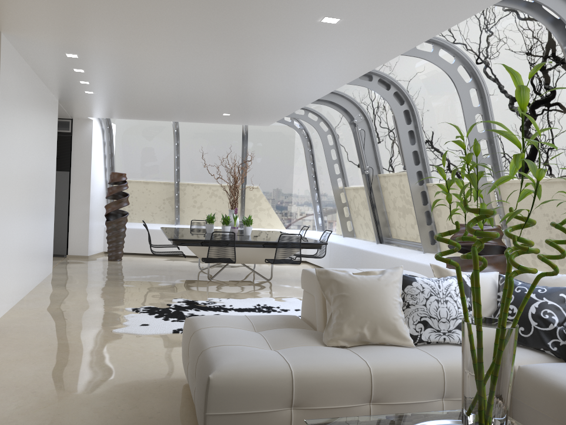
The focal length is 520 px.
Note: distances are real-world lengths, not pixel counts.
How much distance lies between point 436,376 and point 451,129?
4466mm

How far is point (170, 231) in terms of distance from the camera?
936 cm

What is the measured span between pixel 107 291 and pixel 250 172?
18.1 feet

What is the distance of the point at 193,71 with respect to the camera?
6350 millimetres

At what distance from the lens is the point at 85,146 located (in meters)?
10.9

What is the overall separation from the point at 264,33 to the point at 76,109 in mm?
5984

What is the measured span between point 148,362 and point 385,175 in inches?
217

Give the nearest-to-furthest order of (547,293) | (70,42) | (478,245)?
(478,245) → (547,293) → (70,42)

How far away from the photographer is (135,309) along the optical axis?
6149 millimetres

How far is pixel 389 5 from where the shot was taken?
13.1 feet

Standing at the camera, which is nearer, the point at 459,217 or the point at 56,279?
the point at 459,217

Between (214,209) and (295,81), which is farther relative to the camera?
(214,209)

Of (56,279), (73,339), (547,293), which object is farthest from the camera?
(56,279)

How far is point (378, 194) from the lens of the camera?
897 cm

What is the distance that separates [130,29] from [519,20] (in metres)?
3.63

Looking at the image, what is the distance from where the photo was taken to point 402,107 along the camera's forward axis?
24.4 ft

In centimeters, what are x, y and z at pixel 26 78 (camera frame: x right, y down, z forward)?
(-312, -163, 632)

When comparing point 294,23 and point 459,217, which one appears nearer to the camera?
point 294,23

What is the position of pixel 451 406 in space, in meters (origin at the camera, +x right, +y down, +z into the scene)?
(0.97, 1.12, 3.02)

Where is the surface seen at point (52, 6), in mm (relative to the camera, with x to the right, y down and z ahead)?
(-1931, -1717, 4353)

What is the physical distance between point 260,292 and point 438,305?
466 centimetres

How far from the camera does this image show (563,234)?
530 centimetres

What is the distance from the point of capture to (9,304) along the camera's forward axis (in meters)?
5.86
